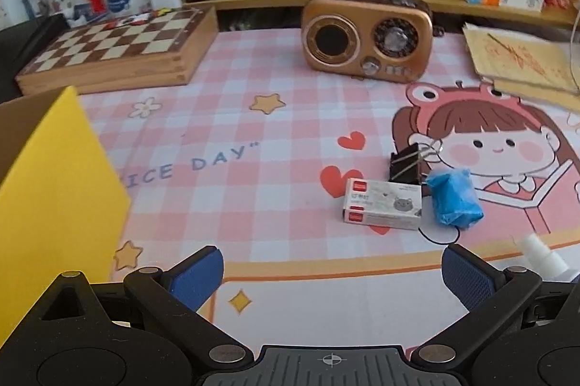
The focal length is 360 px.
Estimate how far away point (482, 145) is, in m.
0.32
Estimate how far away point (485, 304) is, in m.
0.08
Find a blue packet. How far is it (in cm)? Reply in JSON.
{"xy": [456, 202], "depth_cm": 23.8}
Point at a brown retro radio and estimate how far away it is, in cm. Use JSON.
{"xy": [355, 34], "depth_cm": 34.5}
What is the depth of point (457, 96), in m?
0.37
